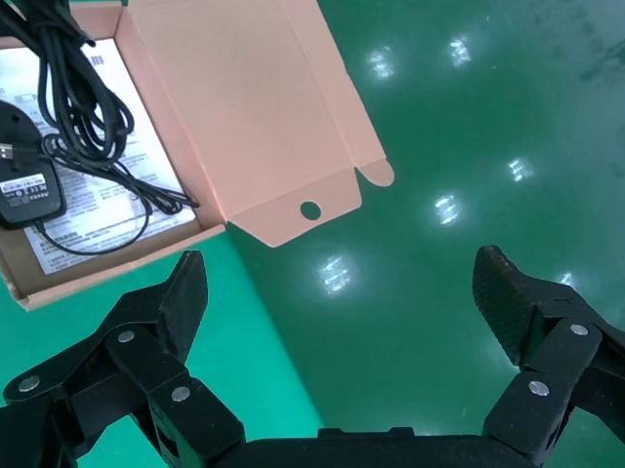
Q1. Can you measure the box at <247, 107> to point <98, 313>? A rough figure will do.
A1. 247 millimetres

Q2. camera to the mouse at <11, 166> longer than camera to the box at <247, 107>?
A2. no

Q3. What depth would a depth sensor at the camera report for point <156, 351>? A rough figure will do.
A3. 94 millimetres

